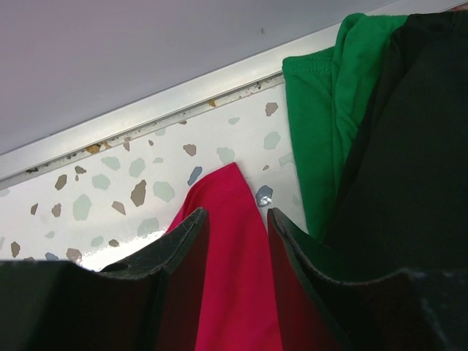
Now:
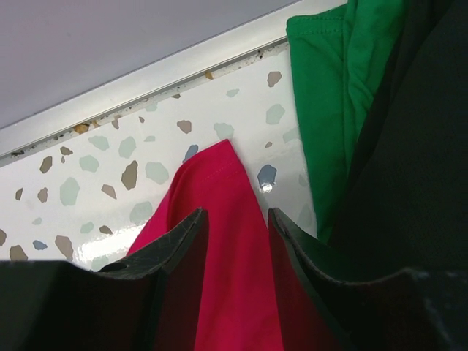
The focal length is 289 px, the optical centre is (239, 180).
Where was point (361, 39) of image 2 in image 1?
[347, 79]
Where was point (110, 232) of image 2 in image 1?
[119, 246]
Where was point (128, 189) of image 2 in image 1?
[136, 205]
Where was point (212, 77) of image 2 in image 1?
[215, 105]
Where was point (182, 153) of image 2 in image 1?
[187, 173]
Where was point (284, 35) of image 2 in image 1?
[280, 70]
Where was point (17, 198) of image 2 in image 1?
[32, 213]
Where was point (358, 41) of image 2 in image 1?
[344, 80]
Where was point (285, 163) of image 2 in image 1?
[281, 184]
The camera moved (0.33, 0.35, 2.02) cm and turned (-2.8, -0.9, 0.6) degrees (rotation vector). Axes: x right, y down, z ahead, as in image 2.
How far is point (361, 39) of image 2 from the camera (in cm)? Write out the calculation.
Same point in image 1: (347, 79)
Lens distortion: small
With the camera's turn undone = (347, 79) rotated by (2.8, 0.9, -0.6) degrees = (353, 61)
Shift in y = 61 - 39 = 22 px
Pixels from centre = 61 - 180 = -119 px
Depth = (focal length * move down - pixels from centre * move ahead) / shift = (289 * 0.35 - (-119) * 2.02) / 22 = (101.15 - (-240.38)) / 22 = 341.53 / 22 = 15.5 cm
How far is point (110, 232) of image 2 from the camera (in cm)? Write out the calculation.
Same point in image 1: (119, 246)
Lens distortion: small
With the camera's turn undone = (119, 246) rotated by (2.8, 0.9, -0.6) degrees = (126, 232)
Shift in x = 126 - 110 = 16 px
Pixels from centre = 126 - 239 = -113 px
Depth = (focal length * move right - pixels from centre * move ahead) / shift = (289 * 0.33 - (-113) * 2.02) / 16 = (95.37 - (-228.26)) / 16 = 323.63 / 16 = 20.2 cm
